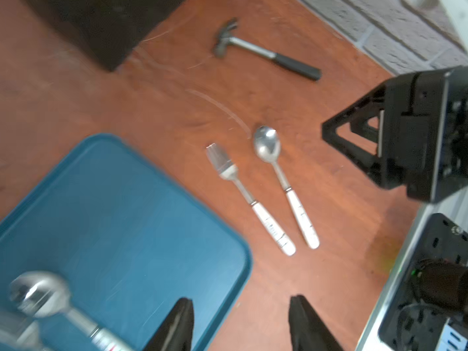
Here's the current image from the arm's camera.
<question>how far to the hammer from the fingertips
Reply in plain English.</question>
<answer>Around 0.351 m, I'd say.</answer>
